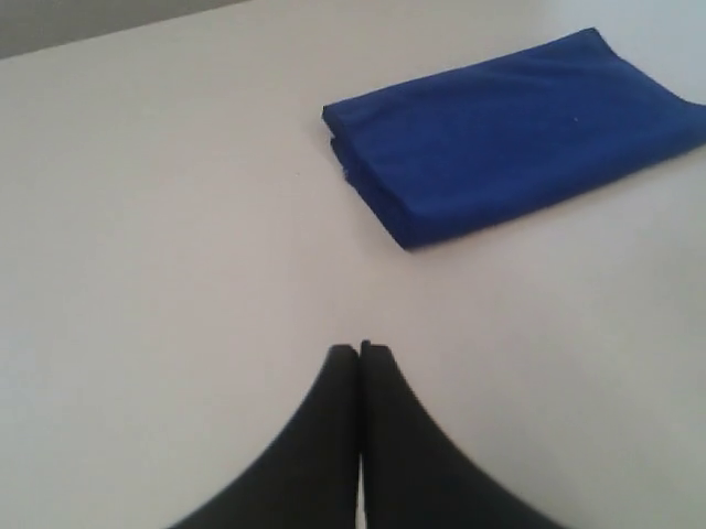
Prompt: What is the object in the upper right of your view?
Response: A folded blue cloth, like a towel

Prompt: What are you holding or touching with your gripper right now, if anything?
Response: I don't see anything held or touched by my gripper.

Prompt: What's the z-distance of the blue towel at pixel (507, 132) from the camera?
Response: It's about 0.460 m away.

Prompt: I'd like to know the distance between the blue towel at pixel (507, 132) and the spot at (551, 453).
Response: Just about 0.268 m.

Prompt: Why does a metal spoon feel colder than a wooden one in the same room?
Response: Metal conducts heat away from your hand faster than wood does.

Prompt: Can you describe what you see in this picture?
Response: A folded dark blue cloth lies on a plain, pale surface, with the dark tips of a gripper pointing up from the bottom of the view.

